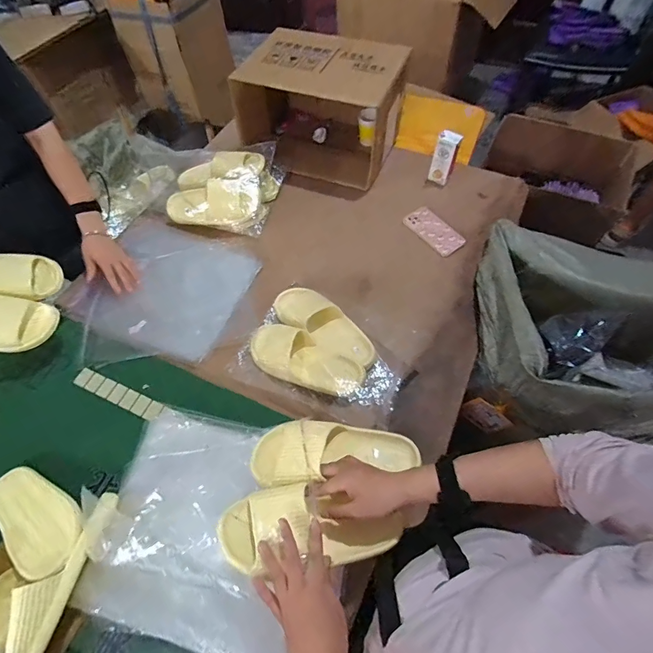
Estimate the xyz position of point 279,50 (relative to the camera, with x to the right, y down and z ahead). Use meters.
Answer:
(-0.117, -0.688, 0.921)

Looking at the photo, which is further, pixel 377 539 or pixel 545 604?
pixel 377 539

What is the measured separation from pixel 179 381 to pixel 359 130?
82.3 cm

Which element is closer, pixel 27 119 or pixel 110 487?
pixel 110 487

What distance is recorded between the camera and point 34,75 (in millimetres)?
1729

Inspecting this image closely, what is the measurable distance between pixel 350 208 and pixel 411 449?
65.1 centimetres

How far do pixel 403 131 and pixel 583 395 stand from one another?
0.940 m

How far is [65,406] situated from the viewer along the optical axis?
758 mm

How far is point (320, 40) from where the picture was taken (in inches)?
35.88

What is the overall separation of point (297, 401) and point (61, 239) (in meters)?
0.710

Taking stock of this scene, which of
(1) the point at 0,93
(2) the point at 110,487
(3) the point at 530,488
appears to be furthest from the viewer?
(1) the point at 0,93

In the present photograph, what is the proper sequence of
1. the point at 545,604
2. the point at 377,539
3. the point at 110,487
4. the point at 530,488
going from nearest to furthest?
the point at 545,604 → the point at 530,488 → the point at 377,539 → the point at 110,487

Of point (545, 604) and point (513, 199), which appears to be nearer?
point (545, 604)

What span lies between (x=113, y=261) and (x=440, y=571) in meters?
0.853

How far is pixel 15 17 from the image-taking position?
1.545m

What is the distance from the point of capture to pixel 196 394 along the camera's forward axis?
2.463ft

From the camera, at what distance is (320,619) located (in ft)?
1.269

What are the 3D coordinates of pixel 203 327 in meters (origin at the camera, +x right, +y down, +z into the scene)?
(-0.280, 0.002, 0.841)

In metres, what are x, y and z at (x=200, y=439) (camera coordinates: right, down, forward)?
(-0.225, 0.201, 0.660)

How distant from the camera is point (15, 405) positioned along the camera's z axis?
75.0cm

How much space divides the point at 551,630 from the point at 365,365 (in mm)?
553

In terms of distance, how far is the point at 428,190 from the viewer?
39.72 inches

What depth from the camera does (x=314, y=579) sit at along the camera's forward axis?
41.0 centimetres
